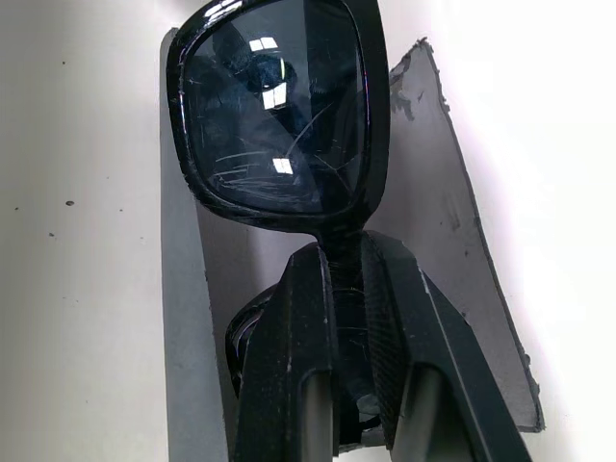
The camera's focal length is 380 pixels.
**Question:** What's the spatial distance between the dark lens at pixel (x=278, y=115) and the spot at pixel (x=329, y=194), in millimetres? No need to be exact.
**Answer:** ~24 millimetres

